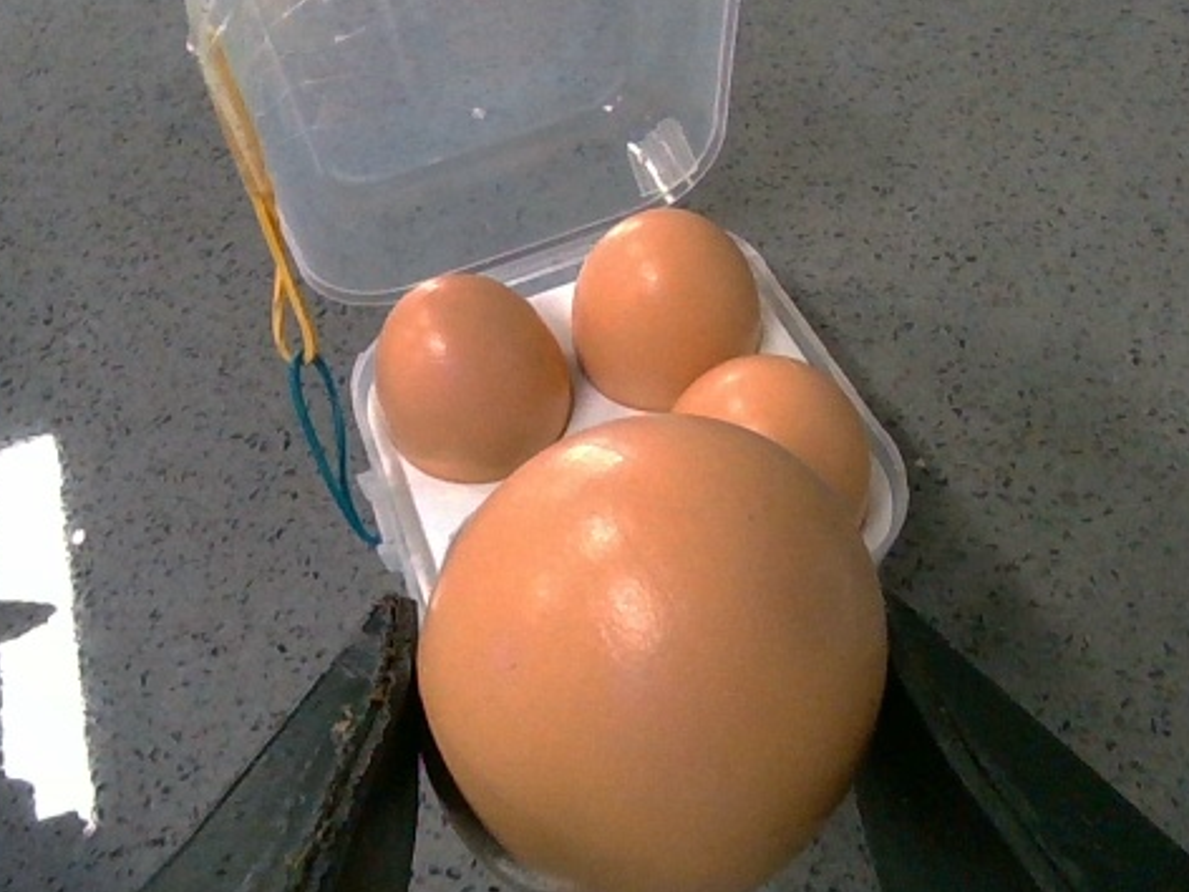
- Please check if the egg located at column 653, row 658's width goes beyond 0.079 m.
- no
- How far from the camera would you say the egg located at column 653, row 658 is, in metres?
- 0.077 m
